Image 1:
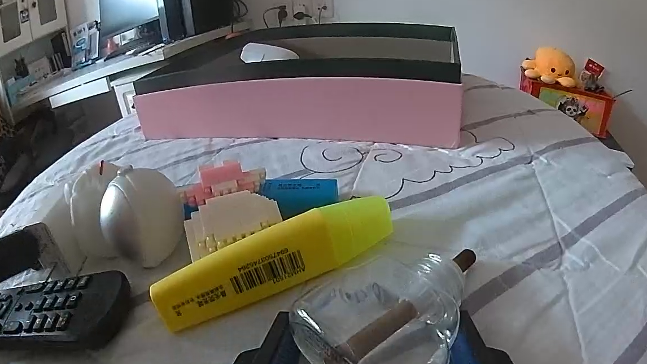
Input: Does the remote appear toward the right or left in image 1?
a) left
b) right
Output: a
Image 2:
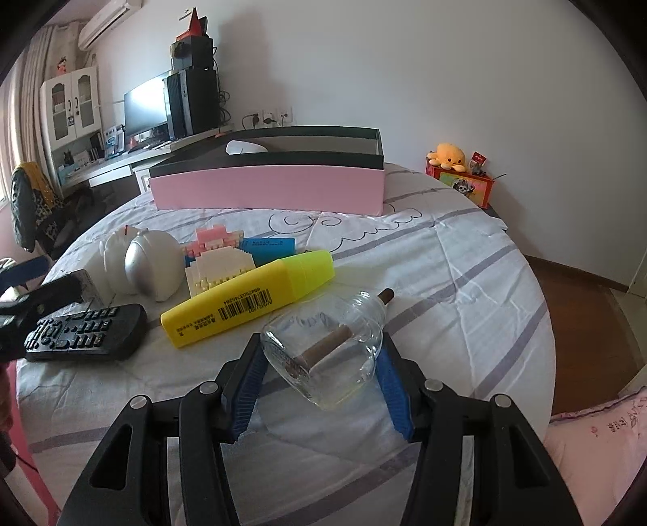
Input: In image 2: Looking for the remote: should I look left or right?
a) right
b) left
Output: b
